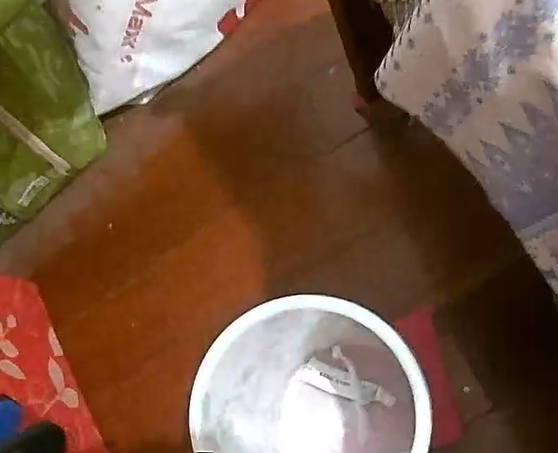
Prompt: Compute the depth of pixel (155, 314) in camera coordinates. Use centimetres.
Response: 64.1 centimetres

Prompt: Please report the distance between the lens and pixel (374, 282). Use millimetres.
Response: 570 millimetres

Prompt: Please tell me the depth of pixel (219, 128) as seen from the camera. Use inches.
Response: 28.0 inches

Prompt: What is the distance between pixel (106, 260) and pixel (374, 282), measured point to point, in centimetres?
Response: 37.3 centimetres

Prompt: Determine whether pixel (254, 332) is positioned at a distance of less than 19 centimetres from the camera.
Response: no

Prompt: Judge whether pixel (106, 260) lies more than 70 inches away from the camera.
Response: no

